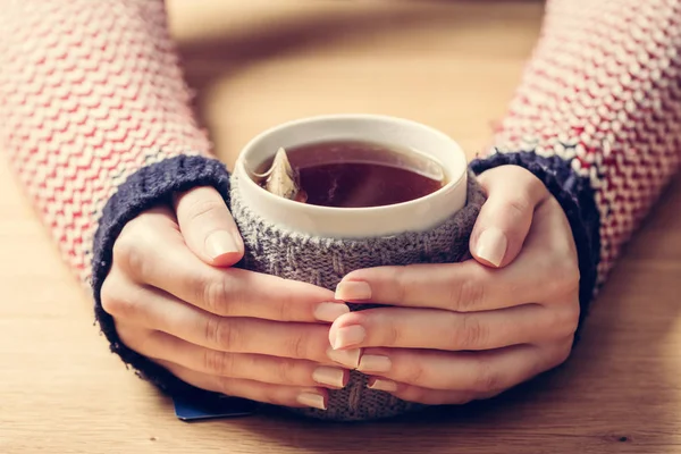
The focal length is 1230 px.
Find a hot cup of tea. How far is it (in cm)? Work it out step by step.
Location: (353, 212)
Edges: (353, 115), (353, 419)
Size in the image = 419 - 115 = 304 px
Physical size ≈ 11.6 cm
Depth = focal length · physical size / size in the image = 1230 · 11.6 / 304 = 46.9 cm
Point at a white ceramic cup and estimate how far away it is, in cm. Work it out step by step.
Location: (354, 217)
Edges: (234, 171), (465, 178)
Size in the image = √((465 - 234)² + (178 - 171)²) = 231 px
Physical size ≈ 8.6 cm
Depth = focal length · physical size / size in the image = 1230 · 8.6 / 231 = 45.8 cm
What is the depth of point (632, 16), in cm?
64.5
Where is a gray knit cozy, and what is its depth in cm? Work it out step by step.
Location: (344, 261)
Edges: (244, 263), (469, 257)
Size in the image = √((469 - 244)² + (263 - 257)²) = 225 px
Physical size ≈ 8.3 cm
Depth = focal length · physical size / size in the image = 1230 · 8.3 / 225 = 45.4 cm
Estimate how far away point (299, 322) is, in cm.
47.4
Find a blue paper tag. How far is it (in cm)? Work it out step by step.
Location: (213, 408)
Edges: (175, 410), (258, 406)
Size in the image = √((258 - 175)² + (410 - 406)²) = 83 px
Physical size ≈ 3.4 cm
Depth = focal length · physical size / size in the image = 1230 · 3.4 / 83 = 50.4 cm
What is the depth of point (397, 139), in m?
0.488
